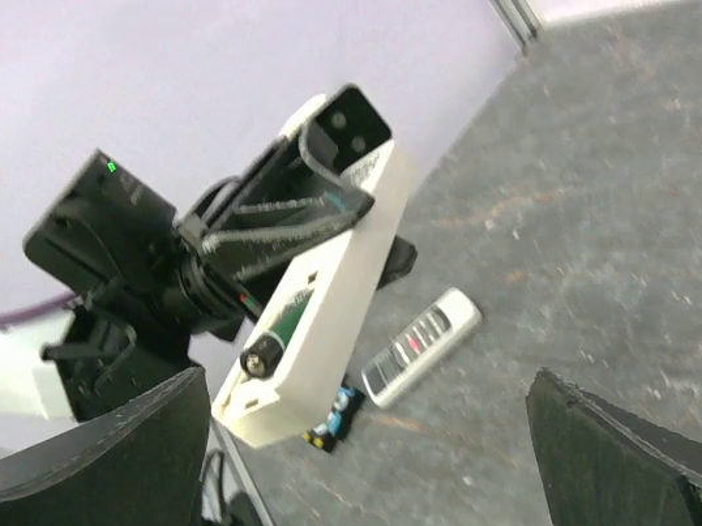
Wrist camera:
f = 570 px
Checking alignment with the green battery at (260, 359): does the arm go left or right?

left

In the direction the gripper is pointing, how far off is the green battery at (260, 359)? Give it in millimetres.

14mm

